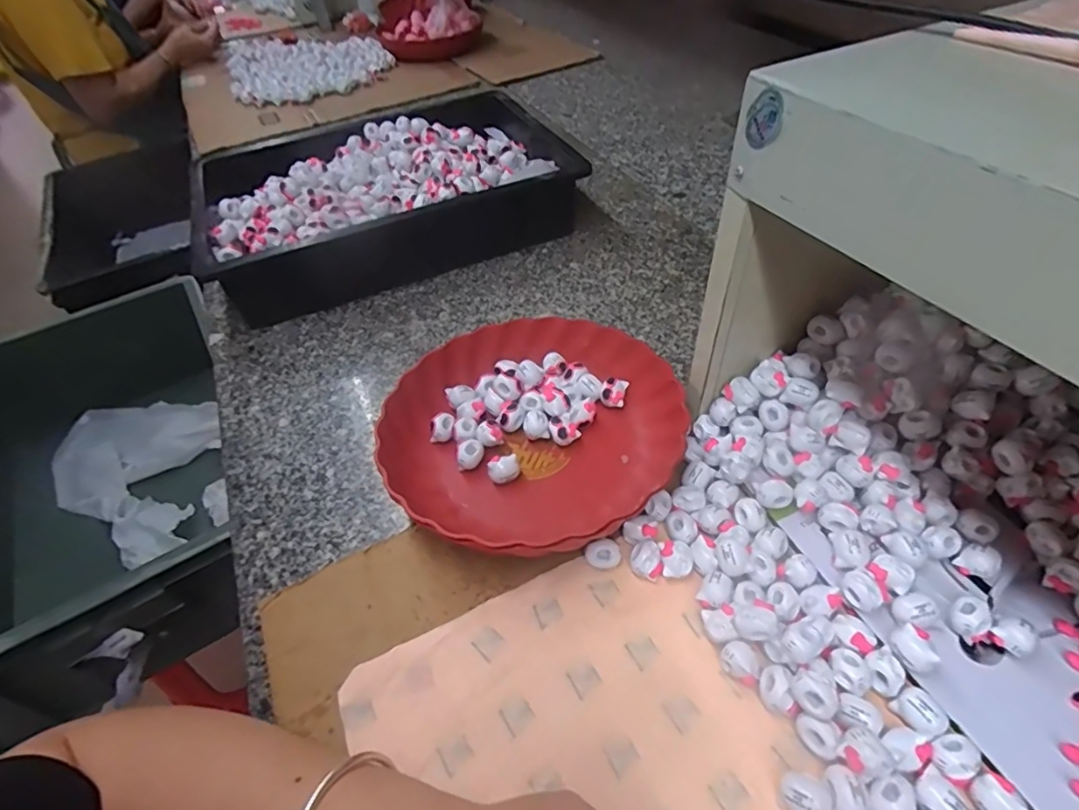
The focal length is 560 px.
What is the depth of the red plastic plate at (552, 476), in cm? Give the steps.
Endpoints: (374, 432), (687, 432)
Real size ≈ 26.4 cm
Size in pixels = 687 − 374 = 313 px
Depth = focal length × real size ÷ size in pixels = 560 × 26.4 ÷ 313 = 47.2 cm
